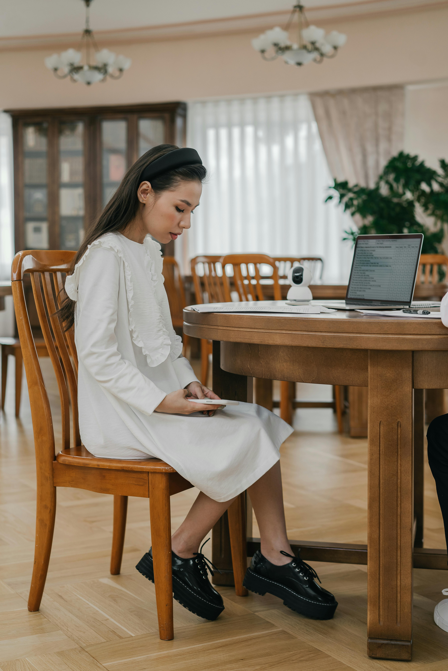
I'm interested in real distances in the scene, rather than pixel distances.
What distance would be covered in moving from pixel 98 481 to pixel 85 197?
5764mm

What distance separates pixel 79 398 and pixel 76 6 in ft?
17.7

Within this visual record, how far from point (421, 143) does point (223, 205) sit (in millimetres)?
1986

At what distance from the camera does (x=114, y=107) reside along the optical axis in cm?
656

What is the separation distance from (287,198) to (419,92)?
1519mm

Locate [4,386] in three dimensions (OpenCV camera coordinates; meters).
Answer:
(-1.27, 0.29, 3.89)

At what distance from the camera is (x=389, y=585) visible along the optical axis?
126 centimetres

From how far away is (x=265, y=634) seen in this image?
139 centimetres

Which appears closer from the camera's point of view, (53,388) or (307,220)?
(53,388)

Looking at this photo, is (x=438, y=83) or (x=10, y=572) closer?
(x=10, y=572)

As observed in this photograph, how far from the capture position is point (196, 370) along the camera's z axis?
5.44 meters

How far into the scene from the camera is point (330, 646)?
1.34 m

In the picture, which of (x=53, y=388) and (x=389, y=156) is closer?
(x=53, y=388)

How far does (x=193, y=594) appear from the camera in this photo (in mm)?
1383

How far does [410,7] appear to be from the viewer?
227 inches

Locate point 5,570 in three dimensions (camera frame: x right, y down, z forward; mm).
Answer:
(-562, 604, 1728)

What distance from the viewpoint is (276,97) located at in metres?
6.54

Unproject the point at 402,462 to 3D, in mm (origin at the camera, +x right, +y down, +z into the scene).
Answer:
(330, 235, 1241)

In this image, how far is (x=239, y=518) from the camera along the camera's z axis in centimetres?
156

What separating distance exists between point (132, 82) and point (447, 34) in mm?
2972

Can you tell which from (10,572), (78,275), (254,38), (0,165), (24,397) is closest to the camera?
(78,275)

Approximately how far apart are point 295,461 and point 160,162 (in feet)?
5.61

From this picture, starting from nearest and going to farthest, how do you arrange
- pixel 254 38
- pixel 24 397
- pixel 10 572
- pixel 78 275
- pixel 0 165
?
pixel 78 275 → pixel 10 572 → pixel 24 397 → pixel 254 38 → pixel 0 165
